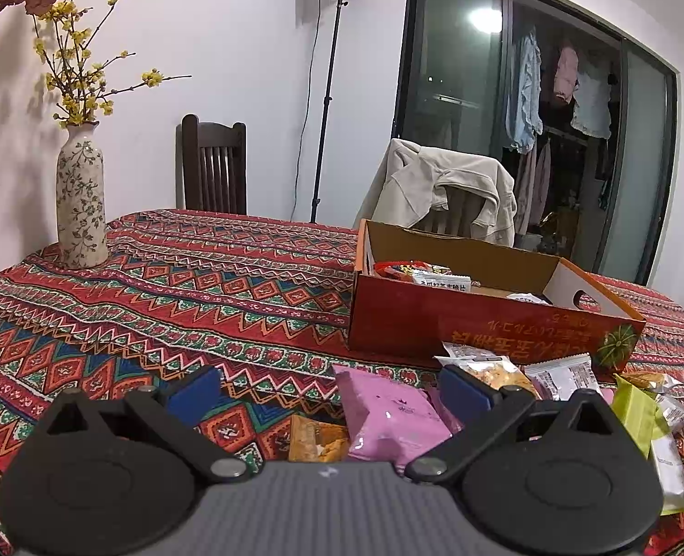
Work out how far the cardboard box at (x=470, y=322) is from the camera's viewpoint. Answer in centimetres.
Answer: 27.4 centimetres
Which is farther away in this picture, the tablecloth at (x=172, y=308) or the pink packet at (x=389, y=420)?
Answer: The tablecloth
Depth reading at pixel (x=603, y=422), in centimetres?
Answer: 6.8 centimetres
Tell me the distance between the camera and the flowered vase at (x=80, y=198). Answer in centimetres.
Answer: 33.2 centimetres
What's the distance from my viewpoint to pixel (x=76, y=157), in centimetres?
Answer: 31.2 centimetres
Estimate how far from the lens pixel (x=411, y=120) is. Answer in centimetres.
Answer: 187.1 centimetres
